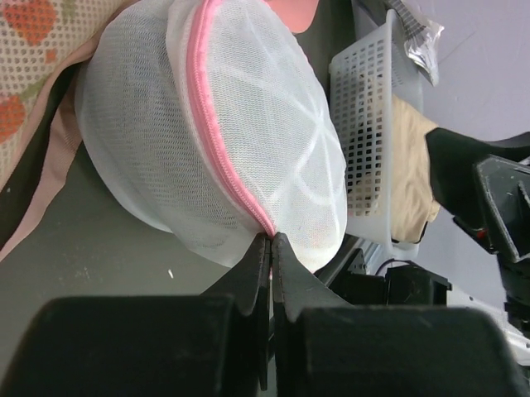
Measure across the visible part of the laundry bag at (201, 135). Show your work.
Real size ≈ 14.8 cm
Edges: (82, 135), (336, 135)
Size in pixels = 336 − 82 = 254 px
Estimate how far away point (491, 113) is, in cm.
60.1
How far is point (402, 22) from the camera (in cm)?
45.3
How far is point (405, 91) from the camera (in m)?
0.618
